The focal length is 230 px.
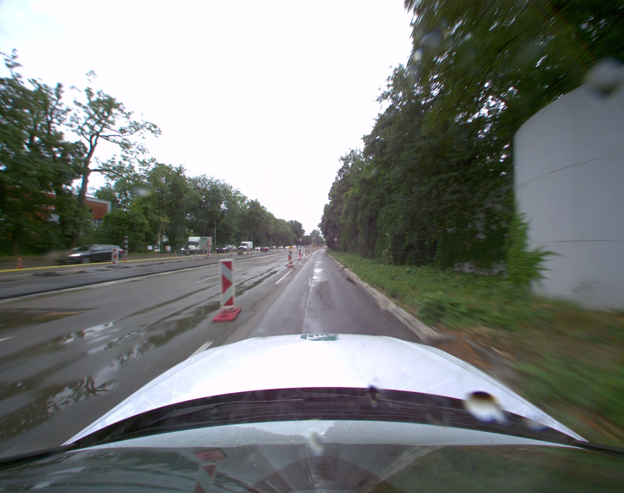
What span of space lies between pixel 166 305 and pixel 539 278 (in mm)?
9135

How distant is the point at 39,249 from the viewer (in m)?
20.9

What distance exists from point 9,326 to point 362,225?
19.2 m

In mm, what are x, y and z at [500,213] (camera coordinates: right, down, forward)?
(5929, -1018, 7537)

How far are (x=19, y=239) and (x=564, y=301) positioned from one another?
32565 millimetres

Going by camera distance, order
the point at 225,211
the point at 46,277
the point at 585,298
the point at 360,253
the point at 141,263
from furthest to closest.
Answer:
the point at 225,211 > the point at 360,253 > the point at 141,263 > the point at 46,277 > the point at 585,298

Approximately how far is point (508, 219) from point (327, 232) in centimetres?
5344

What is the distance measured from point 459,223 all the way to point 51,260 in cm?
3129

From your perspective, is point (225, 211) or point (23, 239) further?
point (225, 211)

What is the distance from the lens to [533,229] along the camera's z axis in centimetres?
559

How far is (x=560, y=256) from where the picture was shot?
493 cm

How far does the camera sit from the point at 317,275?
39.7 ft

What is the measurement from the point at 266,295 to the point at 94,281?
821 centimetres

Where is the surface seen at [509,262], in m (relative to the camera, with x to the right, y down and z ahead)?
(5.44, 0.49, 6.58)

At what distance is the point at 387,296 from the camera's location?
21.0 feet

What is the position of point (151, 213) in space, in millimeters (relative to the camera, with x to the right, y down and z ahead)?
(-24611, -4664, 34777)

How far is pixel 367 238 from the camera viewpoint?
23.9 meters

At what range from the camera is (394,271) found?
9.69 metres

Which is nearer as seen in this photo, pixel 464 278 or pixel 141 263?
pixel 464 278

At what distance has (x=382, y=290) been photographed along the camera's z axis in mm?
7113

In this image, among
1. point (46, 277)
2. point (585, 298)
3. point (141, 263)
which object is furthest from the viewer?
point (141, 263)

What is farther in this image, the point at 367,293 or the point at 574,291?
the point at 367,293

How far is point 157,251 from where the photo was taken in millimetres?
35156
